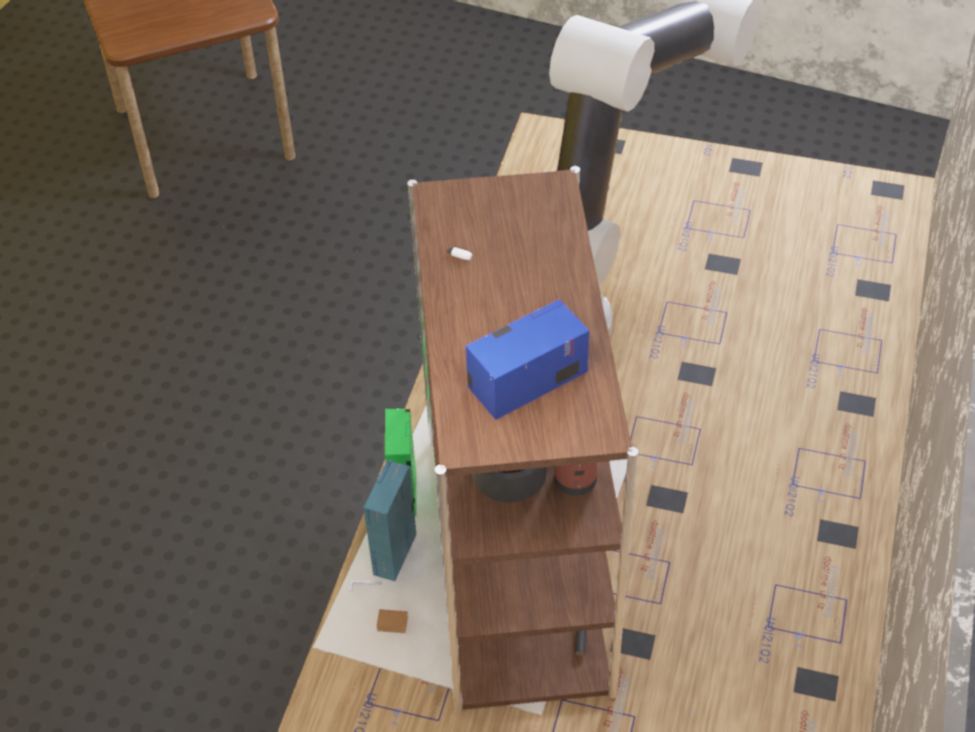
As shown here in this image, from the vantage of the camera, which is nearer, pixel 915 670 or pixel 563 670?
pixel 915 670

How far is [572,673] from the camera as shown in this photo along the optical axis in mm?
2105

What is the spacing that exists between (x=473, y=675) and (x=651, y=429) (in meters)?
0.53

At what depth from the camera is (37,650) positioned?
3.12m

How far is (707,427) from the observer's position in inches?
94.71

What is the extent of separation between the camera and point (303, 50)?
4408mm

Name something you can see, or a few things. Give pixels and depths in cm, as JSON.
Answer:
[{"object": "battery", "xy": [580, 642], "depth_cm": 212.0}]

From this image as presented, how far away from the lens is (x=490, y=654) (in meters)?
2.13

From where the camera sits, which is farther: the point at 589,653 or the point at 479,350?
the point at 589,653

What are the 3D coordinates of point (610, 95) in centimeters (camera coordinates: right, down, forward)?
(17.9, -39.3, 219.0)

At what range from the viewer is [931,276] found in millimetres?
2461

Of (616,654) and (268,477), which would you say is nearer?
(616,654)

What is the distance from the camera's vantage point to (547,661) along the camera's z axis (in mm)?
2118

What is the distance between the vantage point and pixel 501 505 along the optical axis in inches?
72.95

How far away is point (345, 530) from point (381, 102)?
1.46 meters

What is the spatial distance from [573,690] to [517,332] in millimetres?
630

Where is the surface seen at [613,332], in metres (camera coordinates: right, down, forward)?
(0.213, -0.057, 2.543)

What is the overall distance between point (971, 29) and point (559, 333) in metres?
2.65
